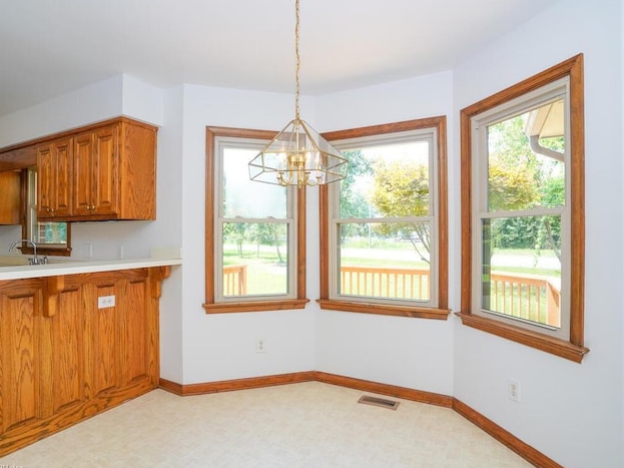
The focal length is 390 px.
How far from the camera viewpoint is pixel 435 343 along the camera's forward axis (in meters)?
2.91

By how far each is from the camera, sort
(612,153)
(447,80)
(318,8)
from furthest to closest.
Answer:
(447,80) → (318,8) → (612,153)

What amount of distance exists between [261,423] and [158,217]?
1809mm

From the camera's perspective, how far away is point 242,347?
3187mm

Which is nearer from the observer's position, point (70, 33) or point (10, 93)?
point (70, 33)

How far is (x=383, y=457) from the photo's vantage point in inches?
86.8

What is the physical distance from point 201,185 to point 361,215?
52.3 inches

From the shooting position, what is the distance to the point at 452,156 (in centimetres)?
285

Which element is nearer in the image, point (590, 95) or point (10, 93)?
point (590, 95)

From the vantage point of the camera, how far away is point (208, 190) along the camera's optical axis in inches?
123

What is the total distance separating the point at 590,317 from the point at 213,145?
274cm

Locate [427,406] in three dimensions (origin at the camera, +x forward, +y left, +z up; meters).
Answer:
(2.86, -0.85, -1.27)

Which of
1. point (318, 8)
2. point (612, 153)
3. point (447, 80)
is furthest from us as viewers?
point (447, 80)

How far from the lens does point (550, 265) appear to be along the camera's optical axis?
7.16ft

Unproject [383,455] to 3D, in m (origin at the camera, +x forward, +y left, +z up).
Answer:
(2.22, -0.41, -1.27)

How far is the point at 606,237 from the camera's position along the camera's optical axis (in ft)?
5.83

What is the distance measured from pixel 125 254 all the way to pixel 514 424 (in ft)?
10.7

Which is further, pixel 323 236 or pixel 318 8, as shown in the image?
pixel 323 236

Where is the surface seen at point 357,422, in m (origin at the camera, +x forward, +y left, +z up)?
(2.61, -0.30, -1.27)

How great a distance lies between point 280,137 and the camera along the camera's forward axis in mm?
1569

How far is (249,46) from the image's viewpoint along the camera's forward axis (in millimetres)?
2518

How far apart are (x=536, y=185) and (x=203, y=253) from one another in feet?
7.84

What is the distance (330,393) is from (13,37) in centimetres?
326
